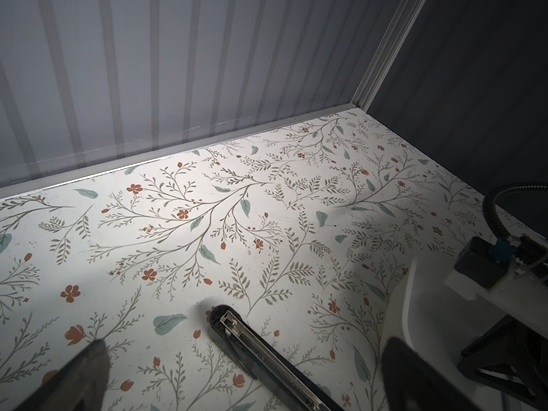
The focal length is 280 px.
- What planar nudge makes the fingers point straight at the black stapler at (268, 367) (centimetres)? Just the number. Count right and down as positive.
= +2.3, +14.8
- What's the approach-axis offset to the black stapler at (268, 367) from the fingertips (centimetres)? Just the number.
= 9.3
